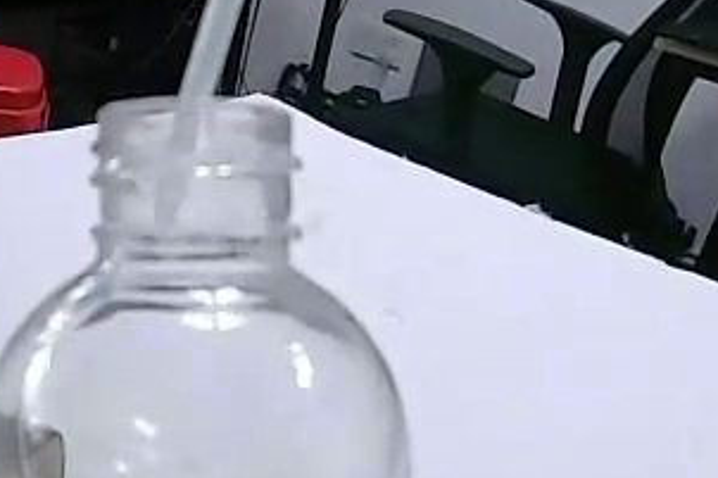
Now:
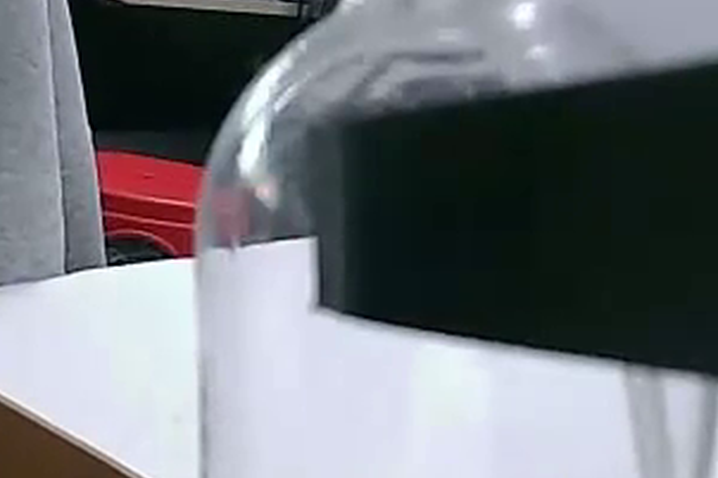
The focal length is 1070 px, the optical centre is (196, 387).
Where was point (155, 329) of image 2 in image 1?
out of view
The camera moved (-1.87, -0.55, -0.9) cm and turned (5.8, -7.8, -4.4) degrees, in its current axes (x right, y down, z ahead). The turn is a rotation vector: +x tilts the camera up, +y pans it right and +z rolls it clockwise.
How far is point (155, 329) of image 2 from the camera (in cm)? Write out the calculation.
In image 1: out of view, so can't triangulate
Depth ≈ 54.0 cm
